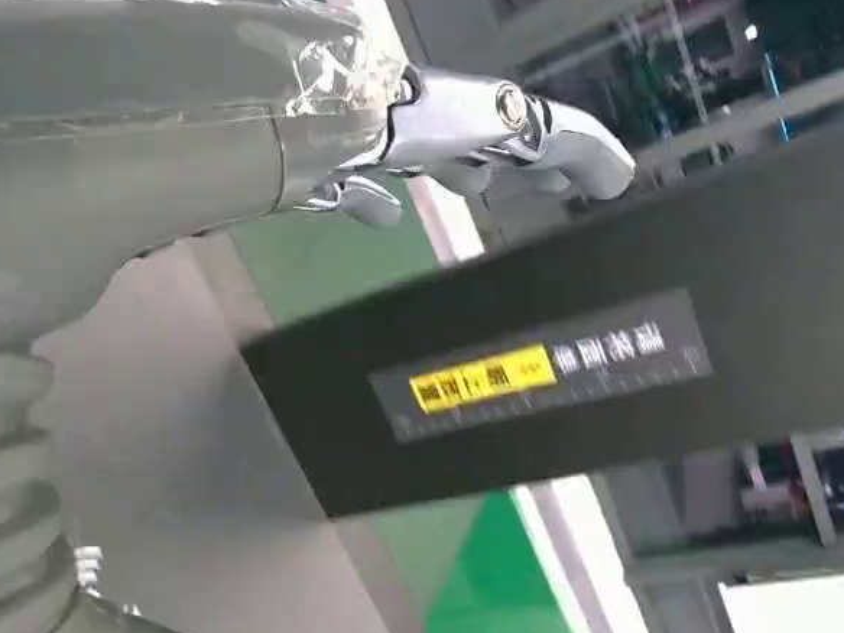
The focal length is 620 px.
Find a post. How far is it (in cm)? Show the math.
Pixel: (604, 369)
Edges: (659, 192), (750, 441)
Size in the image = √((750 - 659)² + (441 - 192)²) = 265 px
True size ≈ 14.5 cm
Distance from the camera = focal length × true size / size in the image = 620 × 14.5 / 265 = 33.9 cm
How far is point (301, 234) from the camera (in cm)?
55.6
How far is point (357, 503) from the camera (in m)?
0.45
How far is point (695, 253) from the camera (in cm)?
31.3
